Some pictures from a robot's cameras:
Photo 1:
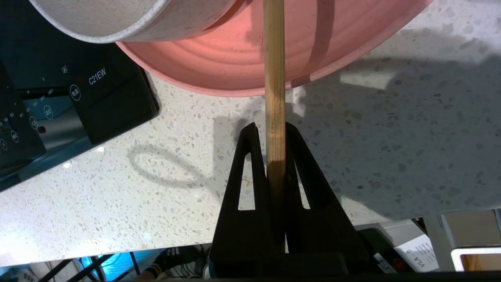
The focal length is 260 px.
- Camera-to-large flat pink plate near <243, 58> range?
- 13.0 centimeters.
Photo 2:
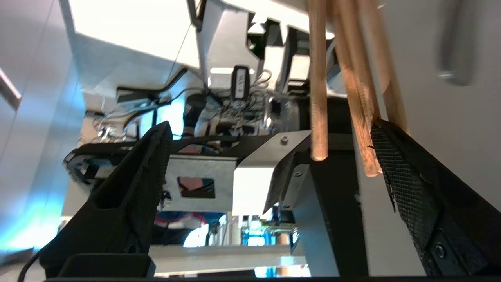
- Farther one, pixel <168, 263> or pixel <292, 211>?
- Pixel <168, 263>.
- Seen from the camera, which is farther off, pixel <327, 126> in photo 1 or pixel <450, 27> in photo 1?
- Pixel <327, 126> in photo 1.
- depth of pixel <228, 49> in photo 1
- 13.3 centimeters.
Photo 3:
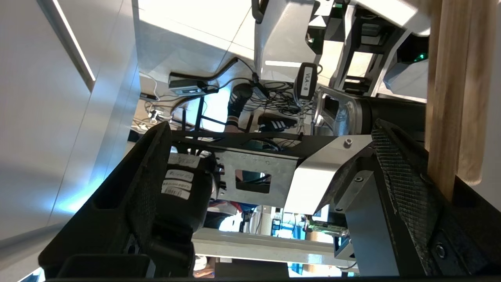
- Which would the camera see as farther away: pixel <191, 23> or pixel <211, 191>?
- Pixel <191, 23>.
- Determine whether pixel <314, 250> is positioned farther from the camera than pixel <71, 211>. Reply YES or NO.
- YES.
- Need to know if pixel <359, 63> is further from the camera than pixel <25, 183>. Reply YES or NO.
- YES.
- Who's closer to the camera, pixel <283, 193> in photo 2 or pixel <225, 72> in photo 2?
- Pixel <283, 193> in photo 2.
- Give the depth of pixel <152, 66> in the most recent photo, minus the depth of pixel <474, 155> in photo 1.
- 126.7 centimeters.
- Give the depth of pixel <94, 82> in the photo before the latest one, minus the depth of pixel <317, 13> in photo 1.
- 118.4 centimeters.
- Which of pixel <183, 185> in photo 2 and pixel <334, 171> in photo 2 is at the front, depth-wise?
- Pixel <334, 171> in photo 2.
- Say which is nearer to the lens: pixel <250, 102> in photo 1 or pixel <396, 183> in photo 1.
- Pixel <396, 183> in photo 1.
